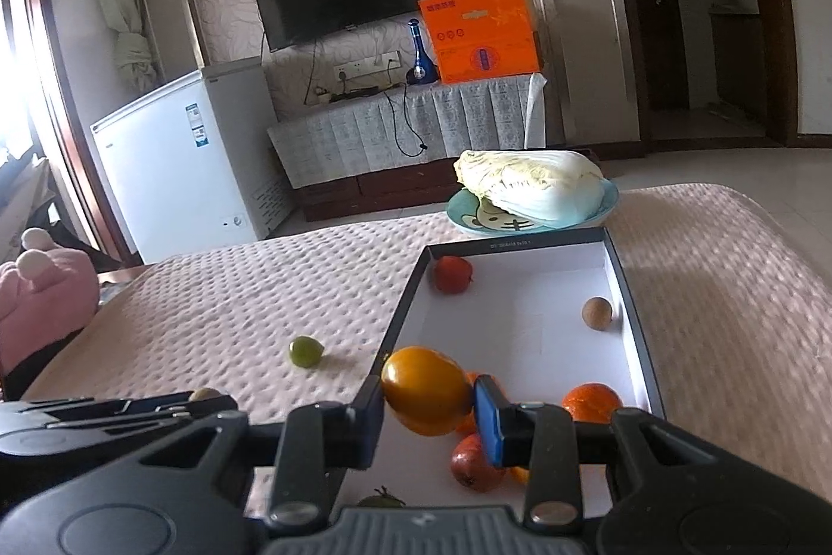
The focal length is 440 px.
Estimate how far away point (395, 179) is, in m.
1.885
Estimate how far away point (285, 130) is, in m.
1.855
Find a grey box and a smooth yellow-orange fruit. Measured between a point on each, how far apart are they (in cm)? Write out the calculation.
Grey box: at (627, 299), depth ≈ 29.1 cm
Smooth yellow-orange fruit: at (427, 397), depth ≈ 13.7 cm
Offset in the image plane ≈ 14.4 cm
Depth offset = 29.1 − 13.7 = 15.4 cm
Straight-line distance = √(offset in the image plane² + depth offset²) = √(14.4² + 15.4²) = 21.1 cm
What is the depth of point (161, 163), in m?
1.764
